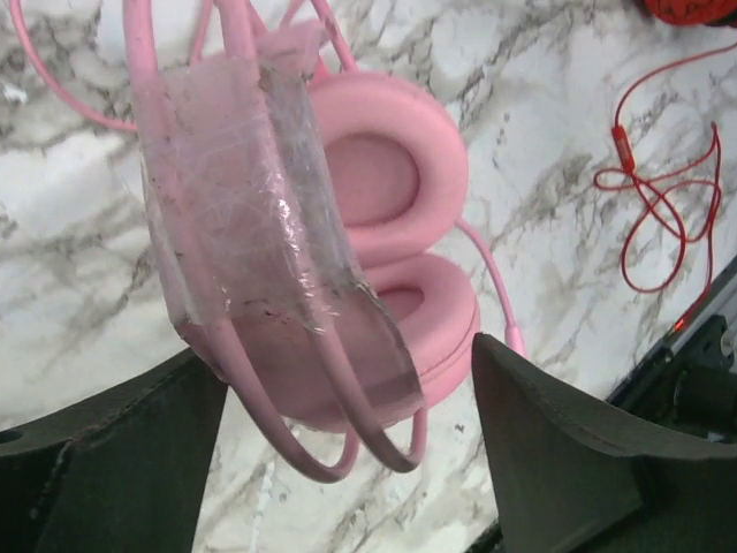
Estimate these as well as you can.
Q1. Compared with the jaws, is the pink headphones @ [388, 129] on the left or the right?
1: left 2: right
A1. 2

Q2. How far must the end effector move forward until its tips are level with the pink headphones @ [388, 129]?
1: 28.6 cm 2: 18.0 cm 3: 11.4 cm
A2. 3

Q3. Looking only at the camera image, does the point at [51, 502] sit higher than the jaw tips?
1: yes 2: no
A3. 2

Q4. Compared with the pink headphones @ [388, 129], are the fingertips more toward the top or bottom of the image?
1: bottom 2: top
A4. 1

